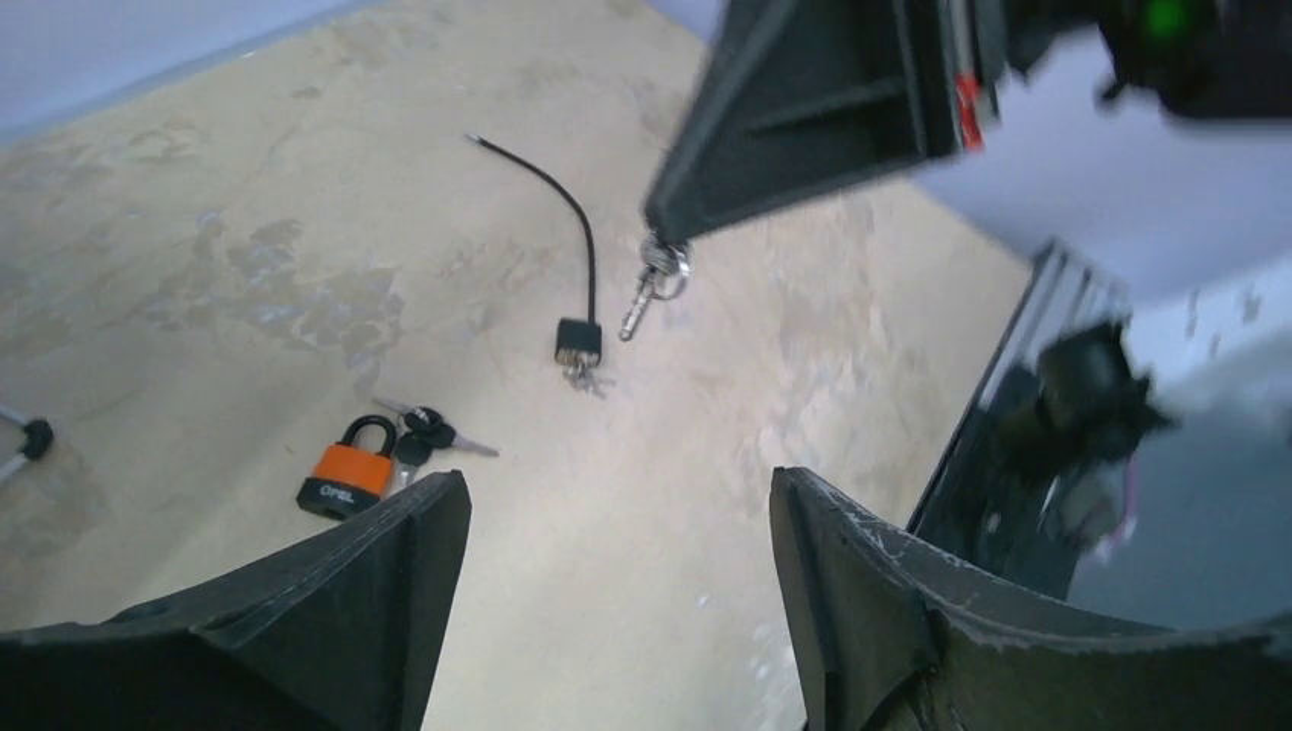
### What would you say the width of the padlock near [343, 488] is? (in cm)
around 4.2 cm

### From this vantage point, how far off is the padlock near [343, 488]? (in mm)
around 394 mm

